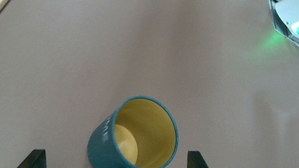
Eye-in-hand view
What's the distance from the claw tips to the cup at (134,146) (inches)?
About 7.2 in.
